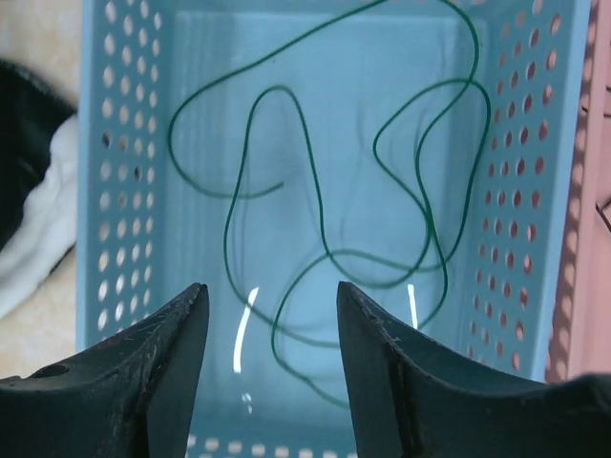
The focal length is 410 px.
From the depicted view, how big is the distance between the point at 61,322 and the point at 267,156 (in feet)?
0.60

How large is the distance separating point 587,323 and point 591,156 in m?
0.13

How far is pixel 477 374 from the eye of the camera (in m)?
0.07

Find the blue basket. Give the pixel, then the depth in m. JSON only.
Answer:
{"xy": [116, 191], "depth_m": 0.203}

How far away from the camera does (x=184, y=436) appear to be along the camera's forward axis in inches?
4.27

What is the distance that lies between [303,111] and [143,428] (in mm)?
210

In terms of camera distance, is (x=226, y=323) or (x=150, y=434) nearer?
(x=150, y=434)

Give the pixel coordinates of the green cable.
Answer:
(317, 181)

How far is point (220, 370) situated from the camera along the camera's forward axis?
268mm

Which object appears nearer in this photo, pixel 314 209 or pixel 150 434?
pixel 150 434

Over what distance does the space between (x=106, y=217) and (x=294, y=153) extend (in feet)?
0.38

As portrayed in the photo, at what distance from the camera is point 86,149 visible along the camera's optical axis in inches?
6.99

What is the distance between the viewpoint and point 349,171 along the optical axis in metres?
0.25

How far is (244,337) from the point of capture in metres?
0.27

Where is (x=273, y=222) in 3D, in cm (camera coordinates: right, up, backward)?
(-2.1, 0.4, -25.9)

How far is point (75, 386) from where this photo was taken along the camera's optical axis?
0.06 m

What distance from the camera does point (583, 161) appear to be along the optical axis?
17.4 cm

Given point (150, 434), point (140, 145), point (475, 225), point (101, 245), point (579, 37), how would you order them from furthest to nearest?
point (475, 225)
point (140, 145)
point (101, 245)
point (579, 37)
point (150, 434)

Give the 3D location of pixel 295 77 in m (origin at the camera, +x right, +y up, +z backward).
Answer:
(-0.006, 0.092, -0.250)
